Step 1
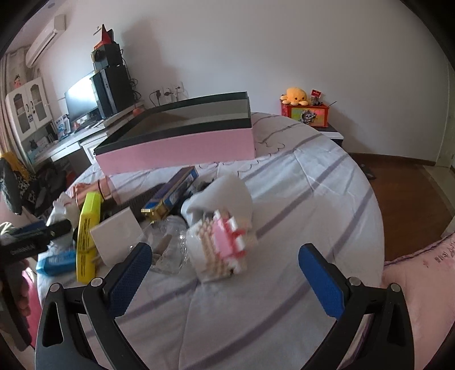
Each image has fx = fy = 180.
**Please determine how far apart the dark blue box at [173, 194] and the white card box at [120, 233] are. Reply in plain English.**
It's about 6.6 cm.

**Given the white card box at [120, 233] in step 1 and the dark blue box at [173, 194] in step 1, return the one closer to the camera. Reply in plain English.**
the white card box

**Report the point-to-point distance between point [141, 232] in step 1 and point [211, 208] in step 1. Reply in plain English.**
I get 7.2 cm.

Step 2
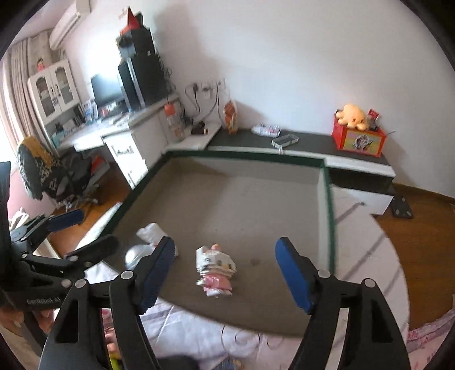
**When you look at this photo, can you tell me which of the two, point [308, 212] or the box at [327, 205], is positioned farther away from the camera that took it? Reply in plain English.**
Looks like point [308, 212].

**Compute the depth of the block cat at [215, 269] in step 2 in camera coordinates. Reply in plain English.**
17.1 cm or so.

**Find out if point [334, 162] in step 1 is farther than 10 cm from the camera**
yes

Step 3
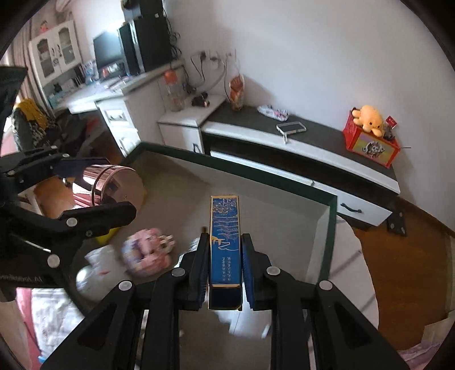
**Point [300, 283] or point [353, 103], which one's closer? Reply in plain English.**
Closer: point [300, 283]

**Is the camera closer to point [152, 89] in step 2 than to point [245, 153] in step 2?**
no

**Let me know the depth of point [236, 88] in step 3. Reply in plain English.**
Somewhere near 87.4 cm.

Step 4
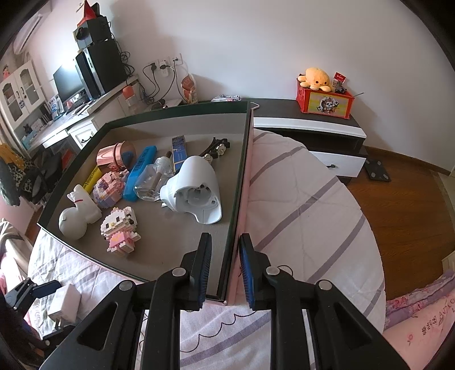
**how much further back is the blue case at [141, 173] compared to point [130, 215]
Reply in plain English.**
Close to 4.5 cm.

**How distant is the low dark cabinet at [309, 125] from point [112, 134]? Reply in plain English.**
About 86.0 cm apart.

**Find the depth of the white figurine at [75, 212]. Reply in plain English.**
I'd say 16.0 cm.

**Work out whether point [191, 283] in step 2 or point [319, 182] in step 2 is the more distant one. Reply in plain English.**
I think point [319, 182] in step 2.

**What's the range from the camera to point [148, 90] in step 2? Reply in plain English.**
88.9 cm or so.

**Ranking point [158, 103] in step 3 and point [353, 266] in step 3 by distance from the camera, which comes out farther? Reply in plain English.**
Point [158, 103] in step 3 is further away.

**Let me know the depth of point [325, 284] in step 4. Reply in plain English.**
I'd say 6.2 cm.

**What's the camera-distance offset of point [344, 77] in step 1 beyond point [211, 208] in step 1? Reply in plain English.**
Point [344, 77] in step 1 is farther by 78.2 cm.

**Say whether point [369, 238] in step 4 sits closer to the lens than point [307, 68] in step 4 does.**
yes

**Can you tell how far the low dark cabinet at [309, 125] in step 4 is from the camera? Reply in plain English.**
The camera is 77.5 cm from the low dark cabinet at [309, 125] in step 4.

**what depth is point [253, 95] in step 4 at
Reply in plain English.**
Looks like 102.4 cm.

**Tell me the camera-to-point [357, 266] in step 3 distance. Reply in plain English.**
Roughly 16.0 cm.

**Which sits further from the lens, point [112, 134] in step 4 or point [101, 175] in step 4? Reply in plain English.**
Point [112, 134] in step 4 is farther.

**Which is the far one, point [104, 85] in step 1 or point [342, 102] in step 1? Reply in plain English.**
Point [342, 102] in step 1 is further away.

